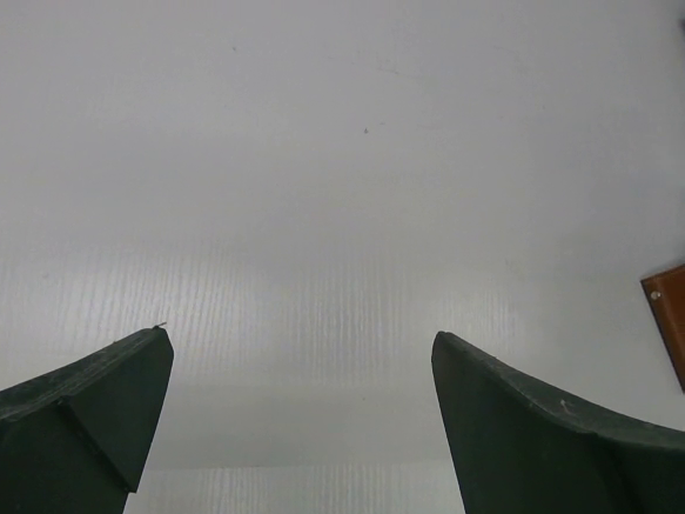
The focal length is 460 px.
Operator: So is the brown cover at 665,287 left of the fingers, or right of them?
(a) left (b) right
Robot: (b) right
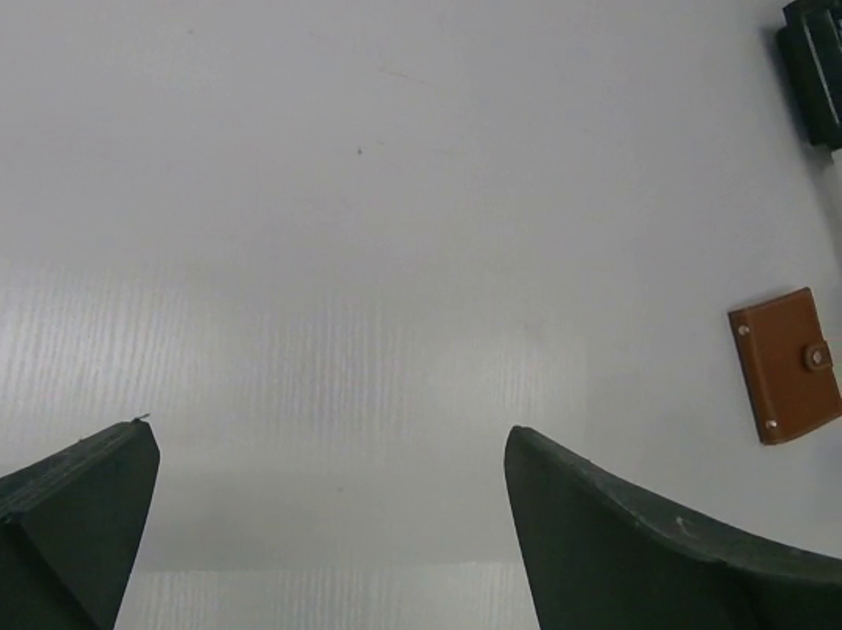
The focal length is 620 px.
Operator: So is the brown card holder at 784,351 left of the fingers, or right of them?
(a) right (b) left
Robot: (a) right
